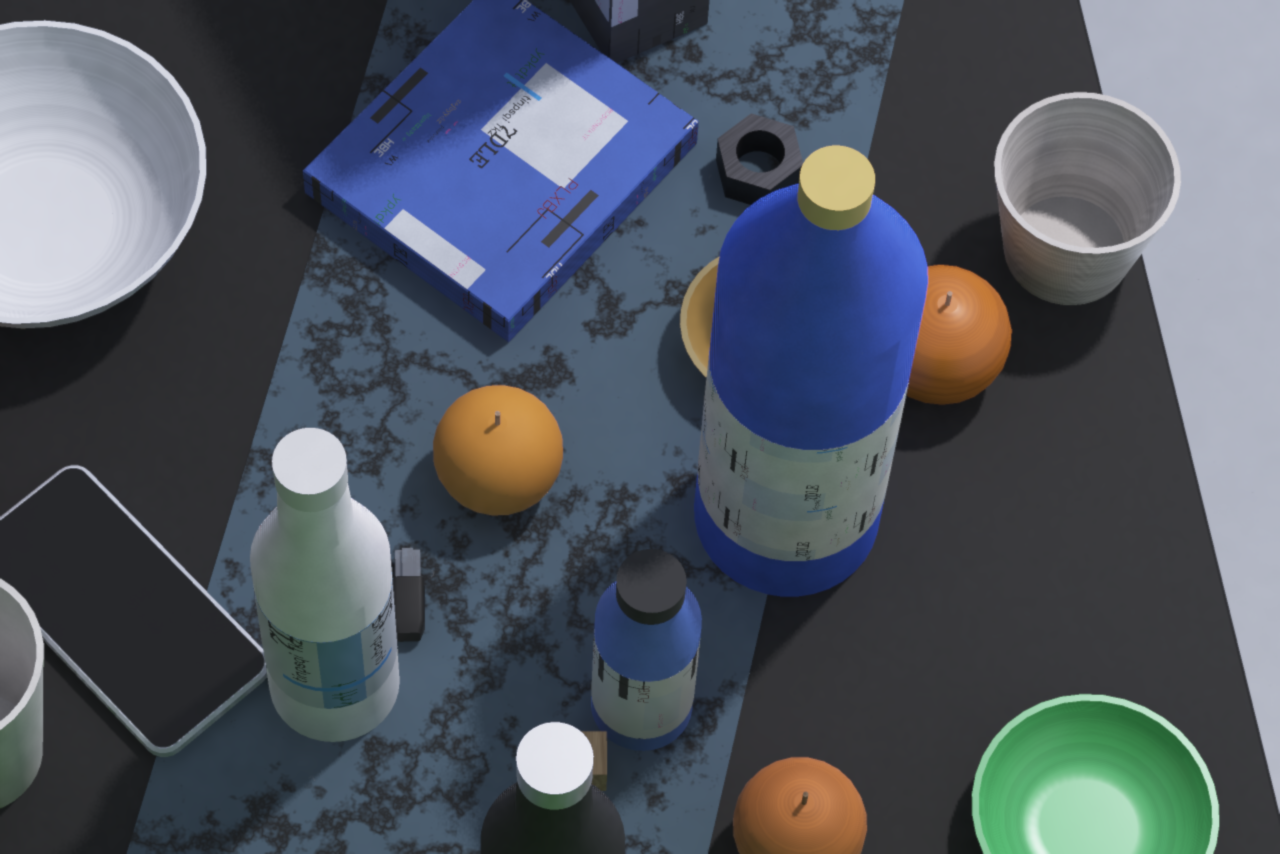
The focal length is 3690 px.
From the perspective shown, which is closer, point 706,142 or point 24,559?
point 24,559

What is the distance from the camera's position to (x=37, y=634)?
5.215ft

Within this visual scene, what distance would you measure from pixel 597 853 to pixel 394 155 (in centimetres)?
44.3

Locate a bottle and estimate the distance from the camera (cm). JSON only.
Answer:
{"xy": [807, 378], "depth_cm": 153.1}

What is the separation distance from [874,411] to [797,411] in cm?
3.7

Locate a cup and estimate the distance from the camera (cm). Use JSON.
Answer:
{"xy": [1081, 193], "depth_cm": 182.3}

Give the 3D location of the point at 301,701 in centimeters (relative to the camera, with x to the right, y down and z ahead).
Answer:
(-15.2, 12.3, 165.2)

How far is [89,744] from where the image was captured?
1.69 metres

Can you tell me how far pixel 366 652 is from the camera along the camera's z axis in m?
1.61

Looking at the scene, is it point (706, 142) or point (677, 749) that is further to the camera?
point (706, 142)

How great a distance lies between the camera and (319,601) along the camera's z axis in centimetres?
155.7

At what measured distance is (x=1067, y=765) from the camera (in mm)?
1690

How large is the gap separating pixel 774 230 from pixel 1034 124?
30.9cm

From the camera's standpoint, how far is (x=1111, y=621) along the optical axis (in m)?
1.73

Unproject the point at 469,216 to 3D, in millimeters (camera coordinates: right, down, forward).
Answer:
(-83, -102, 1789)

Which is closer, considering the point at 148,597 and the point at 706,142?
the point at 148,597

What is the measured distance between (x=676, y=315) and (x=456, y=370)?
0.364ft

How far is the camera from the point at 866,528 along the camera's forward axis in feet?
5.57

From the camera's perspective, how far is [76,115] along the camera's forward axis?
1818 millimetres
